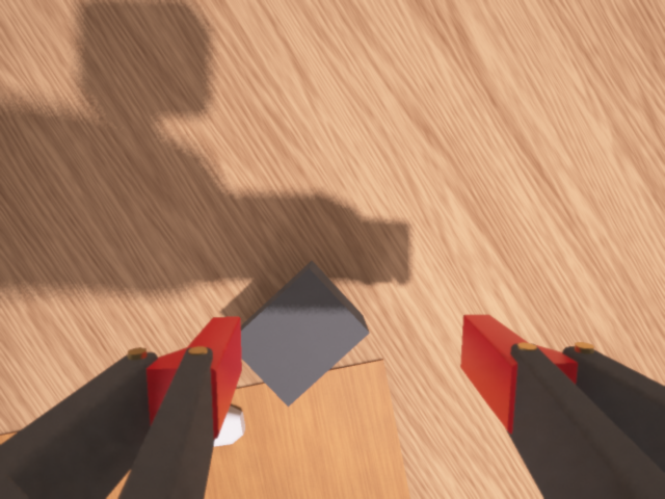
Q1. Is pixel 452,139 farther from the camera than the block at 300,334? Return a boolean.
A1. True

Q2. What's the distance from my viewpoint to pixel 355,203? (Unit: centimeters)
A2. 25.2 cm.

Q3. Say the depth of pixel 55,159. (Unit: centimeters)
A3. 24.8 cm.

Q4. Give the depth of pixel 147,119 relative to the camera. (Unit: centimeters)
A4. 24.7 cm.

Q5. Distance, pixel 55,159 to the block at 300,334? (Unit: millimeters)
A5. 158 mm.

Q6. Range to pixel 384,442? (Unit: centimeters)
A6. 25.9 cm.

